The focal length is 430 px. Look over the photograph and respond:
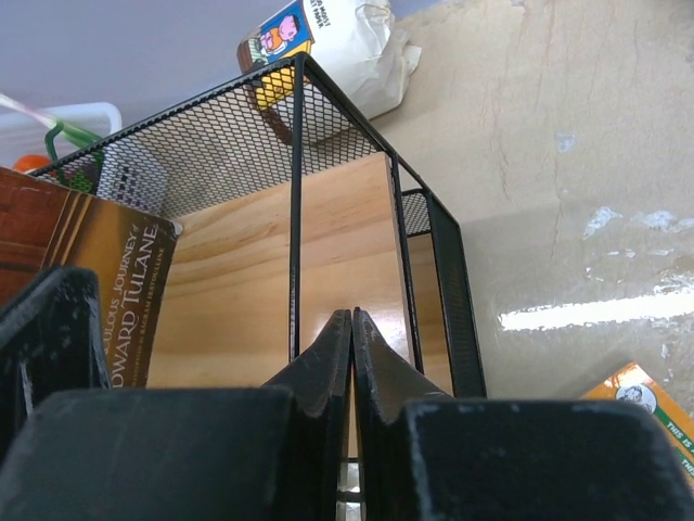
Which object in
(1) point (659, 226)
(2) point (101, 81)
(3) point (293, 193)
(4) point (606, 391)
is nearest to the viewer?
(3) point (293, 193)

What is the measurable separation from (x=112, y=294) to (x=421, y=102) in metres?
0.313

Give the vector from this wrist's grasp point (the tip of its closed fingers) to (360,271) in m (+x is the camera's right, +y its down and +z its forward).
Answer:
(0.004, -0.015, 0.067)

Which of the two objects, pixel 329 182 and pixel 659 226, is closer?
pixel 329 182

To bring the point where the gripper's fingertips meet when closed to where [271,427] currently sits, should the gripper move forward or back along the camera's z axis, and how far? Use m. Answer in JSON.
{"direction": "back", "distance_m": 0.112}

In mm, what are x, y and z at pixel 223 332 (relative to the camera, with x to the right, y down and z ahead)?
(-77, 38, 250)

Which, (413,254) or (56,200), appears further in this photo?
(413,254)

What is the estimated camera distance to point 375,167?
8.77 inches

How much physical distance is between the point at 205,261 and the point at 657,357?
31.3cm

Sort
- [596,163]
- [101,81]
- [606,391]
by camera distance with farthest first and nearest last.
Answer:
1. [101,81]
2. [596,163]
3. [606,391]

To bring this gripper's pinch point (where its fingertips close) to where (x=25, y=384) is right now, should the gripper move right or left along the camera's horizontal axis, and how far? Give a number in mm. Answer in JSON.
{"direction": "left", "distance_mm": 97}

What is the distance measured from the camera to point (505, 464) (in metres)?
0.030

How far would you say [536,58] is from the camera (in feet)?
1.203

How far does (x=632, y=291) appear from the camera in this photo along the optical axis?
1.007ft

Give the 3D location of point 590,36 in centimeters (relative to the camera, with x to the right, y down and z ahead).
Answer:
(19.5, -19.1, 34.9)

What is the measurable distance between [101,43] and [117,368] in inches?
15.06

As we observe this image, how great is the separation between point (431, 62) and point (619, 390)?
0.325 metres

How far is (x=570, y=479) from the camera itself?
0.029m

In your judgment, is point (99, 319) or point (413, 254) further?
point (413, 254)

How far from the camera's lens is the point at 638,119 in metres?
0.324

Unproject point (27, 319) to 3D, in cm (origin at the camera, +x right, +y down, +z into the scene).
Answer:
(-10.0, 1.6, 12.9)

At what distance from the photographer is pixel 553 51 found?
1.184 ft

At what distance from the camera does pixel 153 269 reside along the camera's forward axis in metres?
0.266

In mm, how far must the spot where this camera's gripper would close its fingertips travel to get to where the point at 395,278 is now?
63

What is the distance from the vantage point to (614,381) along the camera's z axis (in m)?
0.284

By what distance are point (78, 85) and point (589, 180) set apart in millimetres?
569

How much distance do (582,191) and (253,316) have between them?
26.8 centimetres
